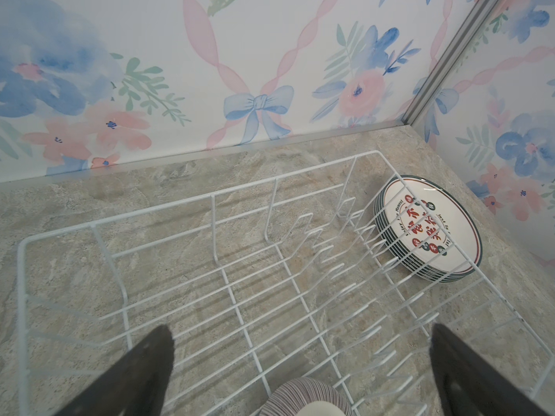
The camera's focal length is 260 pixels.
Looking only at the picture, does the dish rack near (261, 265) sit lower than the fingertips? No
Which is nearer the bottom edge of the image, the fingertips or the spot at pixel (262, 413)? The spot at pixel (262, 413)
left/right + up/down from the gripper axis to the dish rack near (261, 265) Left by 5.4 centimetres, down by 18.0 centimetres
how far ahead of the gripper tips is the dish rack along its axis About 23.6 centimetres
